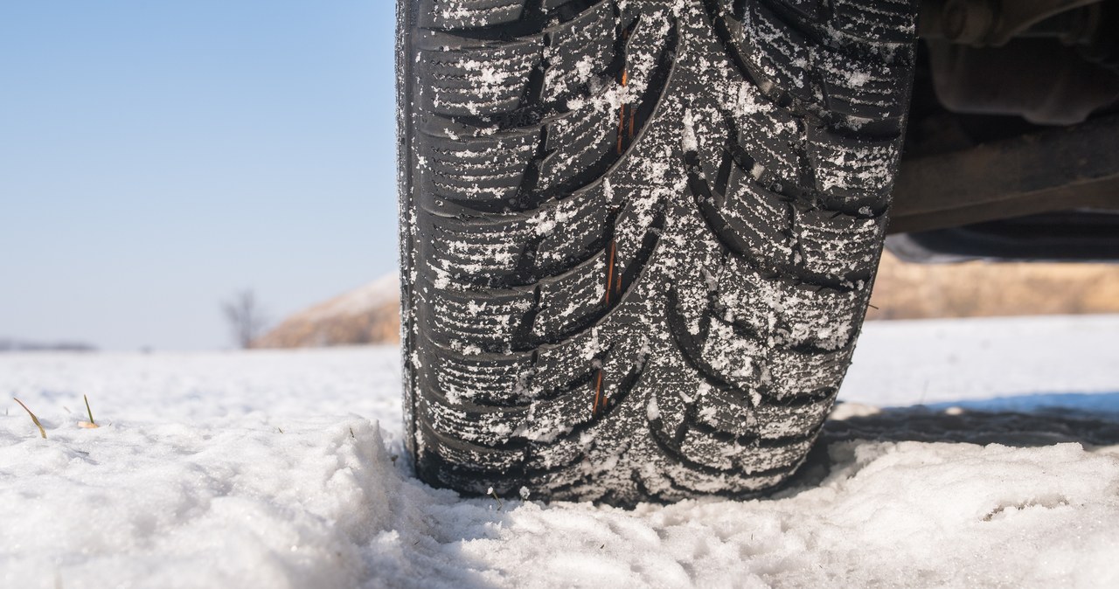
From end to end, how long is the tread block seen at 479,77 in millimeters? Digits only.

50

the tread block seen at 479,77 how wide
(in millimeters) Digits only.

29

